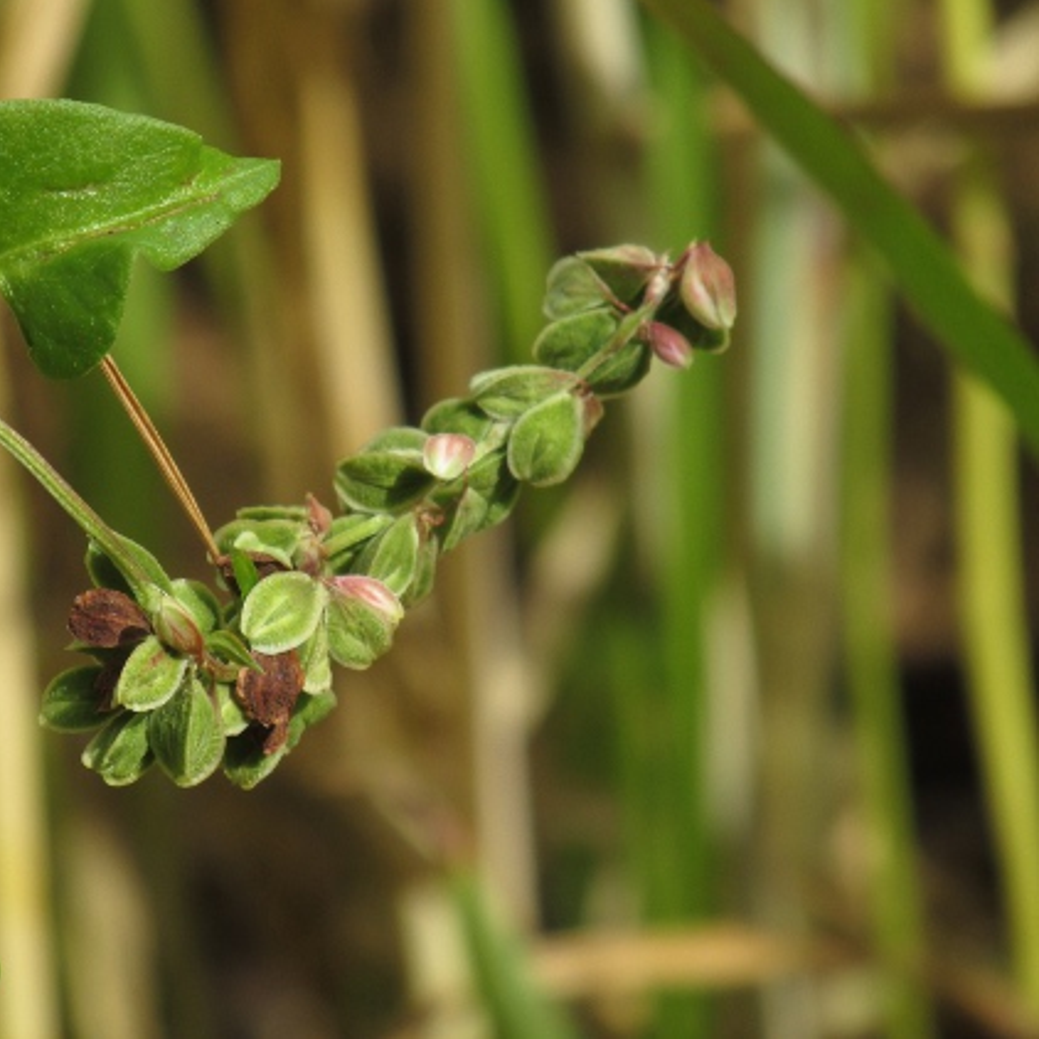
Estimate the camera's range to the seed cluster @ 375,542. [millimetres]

116 millimeters.

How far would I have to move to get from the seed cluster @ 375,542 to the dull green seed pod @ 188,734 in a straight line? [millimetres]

14 millimeters.

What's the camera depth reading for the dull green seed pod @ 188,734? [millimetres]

108 millimeters.

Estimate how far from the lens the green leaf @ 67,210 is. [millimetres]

110 millimeters.

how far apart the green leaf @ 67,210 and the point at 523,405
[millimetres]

24 millimeters.

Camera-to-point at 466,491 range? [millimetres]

118 millimeters.

